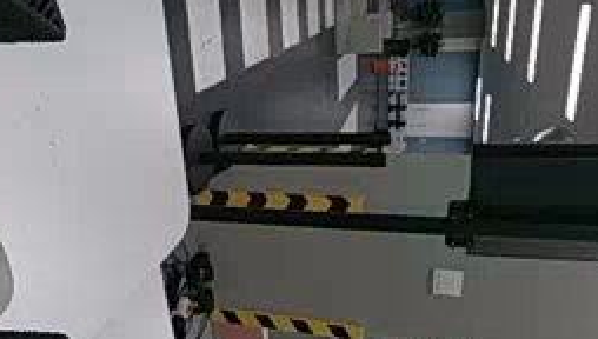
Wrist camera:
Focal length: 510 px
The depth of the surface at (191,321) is 2.28 m.
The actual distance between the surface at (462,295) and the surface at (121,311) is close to 2.00 m.
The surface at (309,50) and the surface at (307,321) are 3.02 m apart.
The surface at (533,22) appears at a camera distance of 8.16 m.
